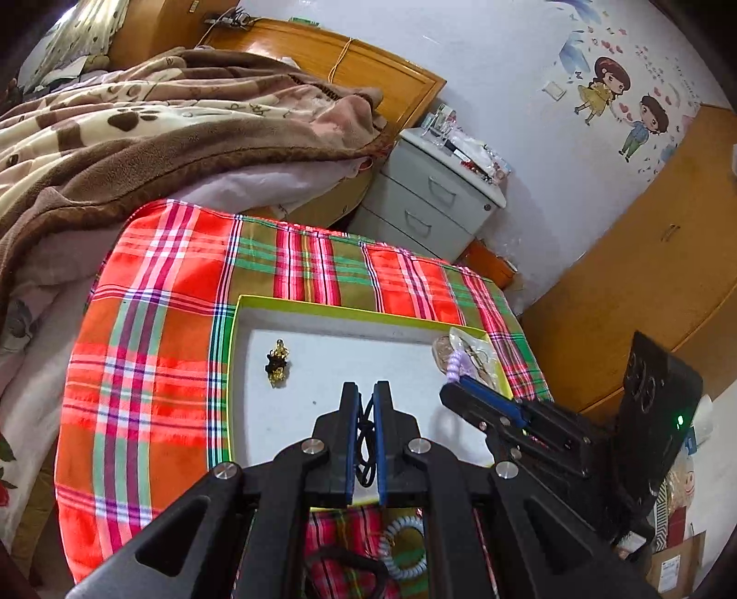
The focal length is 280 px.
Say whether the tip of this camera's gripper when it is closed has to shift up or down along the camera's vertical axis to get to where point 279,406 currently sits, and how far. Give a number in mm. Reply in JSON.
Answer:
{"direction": "down", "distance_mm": 30}

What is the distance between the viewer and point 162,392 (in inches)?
6.01

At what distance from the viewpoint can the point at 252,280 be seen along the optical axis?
0.248 m

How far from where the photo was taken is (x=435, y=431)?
23.9cm

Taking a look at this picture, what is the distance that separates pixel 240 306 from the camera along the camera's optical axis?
0.656 feet

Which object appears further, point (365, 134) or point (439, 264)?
point (365, 134)

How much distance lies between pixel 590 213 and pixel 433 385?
1.379 metres

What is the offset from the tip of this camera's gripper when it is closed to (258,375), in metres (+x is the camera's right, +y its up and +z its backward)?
(-0.078, -0.009, -0.067)

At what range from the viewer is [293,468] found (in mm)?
68

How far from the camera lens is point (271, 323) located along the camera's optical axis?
0.224 meters

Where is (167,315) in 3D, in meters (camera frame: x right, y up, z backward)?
(-0.154, 0.001, -0.183)

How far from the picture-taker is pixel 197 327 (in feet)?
0.638

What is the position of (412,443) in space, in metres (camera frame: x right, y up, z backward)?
(0.015, -0.038, -0.079)

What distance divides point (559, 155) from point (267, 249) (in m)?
1.336

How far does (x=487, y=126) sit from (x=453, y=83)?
0.251 metres

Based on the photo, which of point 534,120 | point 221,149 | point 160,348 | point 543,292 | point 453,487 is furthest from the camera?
point 543,292

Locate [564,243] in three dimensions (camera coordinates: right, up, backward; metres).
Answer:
(1.001, 0.367, -1.126)

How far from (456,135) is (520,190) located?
0.453m

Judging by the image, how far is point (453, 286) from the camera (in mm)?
405

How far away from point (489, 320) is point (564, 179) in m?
1.120

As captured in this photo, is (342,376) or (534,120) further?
(534,120)

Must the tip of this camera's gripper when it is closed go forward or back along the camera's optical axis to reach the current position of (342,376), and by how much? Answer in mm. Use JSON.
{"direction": "forward", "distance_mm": 102}

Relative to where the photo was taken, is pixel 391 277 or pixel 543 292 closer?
pixel 391 277

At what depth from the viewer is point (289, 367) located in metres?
0.214

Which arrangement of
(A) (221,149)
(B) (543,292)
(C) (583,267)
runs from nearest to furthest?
(A) (221,149), (C) (583,267), (B) (543,292)

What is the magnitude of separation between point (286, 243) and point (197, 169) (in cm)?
20.9

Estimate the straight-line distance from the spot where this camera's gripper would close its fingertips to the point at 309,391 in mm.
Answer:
93
